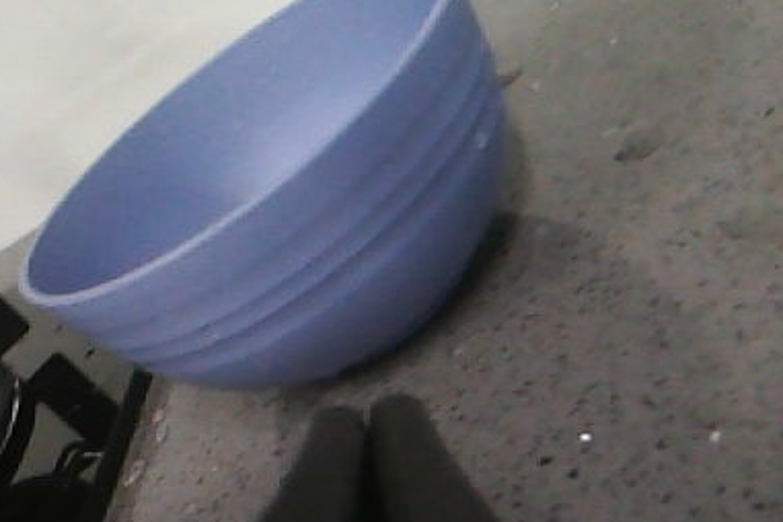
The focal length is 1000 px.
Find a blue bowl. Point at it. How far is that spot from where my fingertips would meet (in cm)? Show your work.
Where the fingertips would meet: at (377, 475), depth: about 11.7 cm
Blue bowl: at (229, 188), depth: about 35.1 cm
Ahead = object depth - fingertip depth = 35.1 - 11.7 = 23.4 cm
Right of the fingertips: about -5.1 cm
Down from the fingertips: about -3.7 cm
Total distance = sqrt(ahead^2 + right^2 + down^2) = sqrt(23.4^2 + (-5.1)^2 + (-3.7)^2) = 24.2 cm
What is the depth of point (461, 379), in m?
0.250
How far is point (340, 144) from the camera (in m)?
0.213
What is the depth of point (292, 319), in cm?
23.1
